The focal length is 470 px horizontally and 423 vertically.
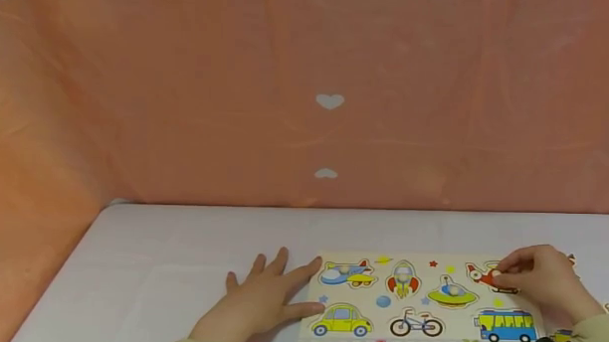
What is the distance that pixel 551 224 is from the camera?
0.659 meters

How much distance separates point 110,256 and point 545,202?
613 millimetres

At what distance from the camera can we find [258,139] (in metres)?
0.639

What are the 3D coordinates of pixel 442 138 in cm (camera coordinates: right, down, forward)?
(17.0, -4.6, 57.0)

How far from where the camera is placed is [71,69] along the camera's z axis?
587 millimetres

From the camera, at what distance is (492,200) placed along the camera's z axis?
25.81 inches

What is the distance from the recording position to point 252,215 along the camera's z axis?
749 mm

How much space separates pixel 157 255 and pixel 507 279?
469 millimetres

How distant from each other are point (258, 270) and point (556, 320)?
0.396m

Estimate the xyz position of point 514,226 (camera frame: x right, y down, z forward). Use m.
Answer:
(0.315, 0.094, 0.665)

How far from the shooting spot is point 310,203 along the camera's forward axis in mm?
736

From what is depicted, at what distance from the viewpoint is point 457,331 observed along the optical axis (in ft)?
1.776

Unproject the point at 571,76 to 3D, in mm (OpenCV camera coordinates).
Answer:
(294, -120, 479)

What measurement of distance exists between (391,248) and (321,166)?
16.1 centimetres

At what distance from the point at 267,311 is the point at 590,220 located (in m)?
0.500

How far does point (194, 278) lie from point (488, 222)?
420 millimetres

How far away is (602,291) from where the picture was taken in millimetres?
559

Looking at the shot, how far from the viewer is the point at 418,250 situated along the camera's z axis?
64.8cm
